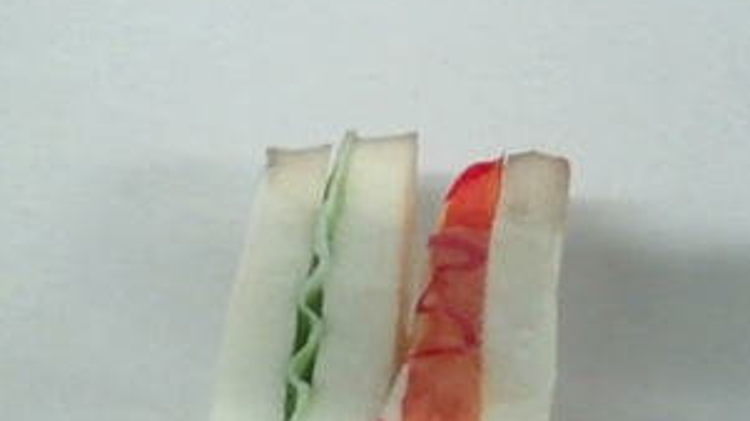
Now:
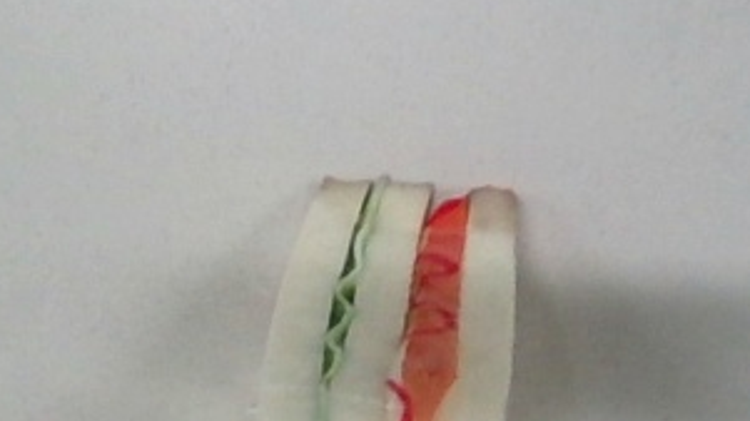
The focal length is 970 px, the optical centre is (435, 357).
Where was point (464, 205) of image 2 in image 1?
moved
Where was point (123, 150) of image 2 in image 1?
[240, 33]
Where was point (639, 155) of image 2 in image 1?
out of view
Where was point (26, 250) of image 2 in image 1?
[140, 143]
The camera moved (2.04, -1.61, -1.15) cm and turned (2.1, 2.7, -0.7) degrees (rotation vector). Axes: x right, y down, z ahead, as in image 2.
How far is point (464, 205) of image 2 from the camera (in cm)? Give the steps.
In image 1: it moved, so can't triangulate
Estimated depth ≈ 22.2 cm
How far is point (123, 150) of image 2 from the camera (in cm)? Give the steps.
In image 1: (240, 33)
Lens distortion: small
Without the rotation = (240, 33) rotated by (-2.1, -2.7, 0.7) degrees = (198, 66)
Disparity in y = 66 − 150 = -84 px
Pixels from centre = 66 − 357 = -291 px
Depth = (focal length × move down − pixels from centre × move ahead) / disparity = (970 × (-1.61) − (-291) × (-1.15)) / (-84) = (-1561.7 − 334.65) / (-84) = -1896.35 / (-84) = 22.6 cm
